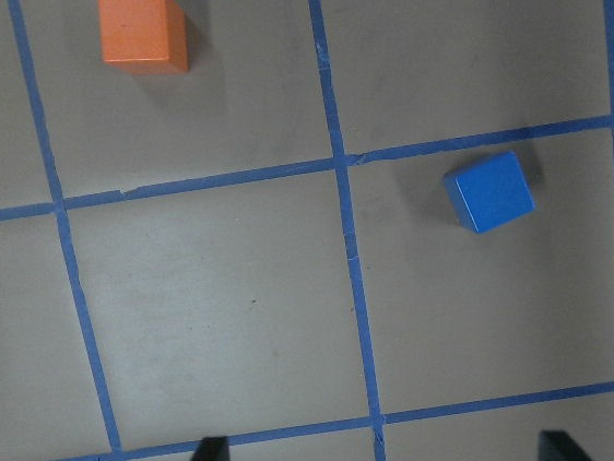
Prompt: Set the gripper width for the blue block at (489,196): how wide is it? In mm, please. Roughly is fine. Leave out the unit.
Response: 57

